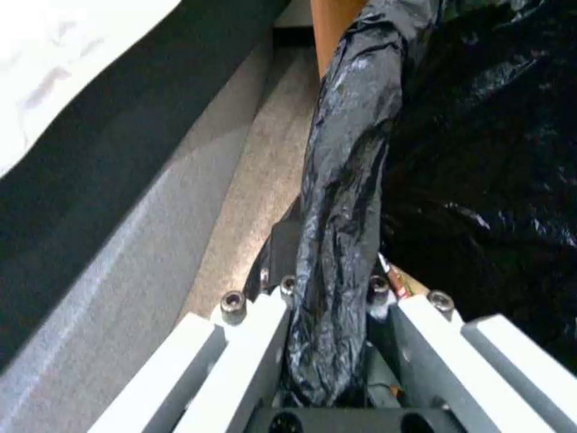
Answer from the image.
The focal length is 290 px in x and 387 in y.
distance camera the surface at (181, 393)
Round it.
approximately 7 cm

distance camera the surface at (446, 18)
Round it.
approximately 14 cm

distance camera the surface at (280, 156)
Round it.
approximately 67 cm

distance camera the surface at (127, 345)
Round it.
approximately 39 cm

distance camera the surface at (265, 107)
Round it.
approximately 80 cm

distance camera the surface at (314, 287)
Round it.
approximately 9 cm

